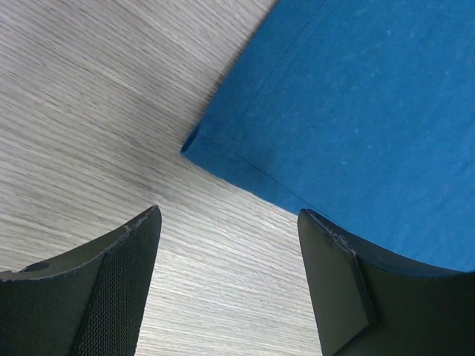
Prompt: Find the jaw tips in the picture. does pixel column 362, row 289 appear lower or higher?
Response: lower

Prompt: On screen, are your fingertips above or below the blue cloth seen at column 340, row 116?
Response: below

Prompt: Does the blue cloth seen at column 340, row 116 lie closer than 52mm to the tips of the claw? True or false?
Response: false

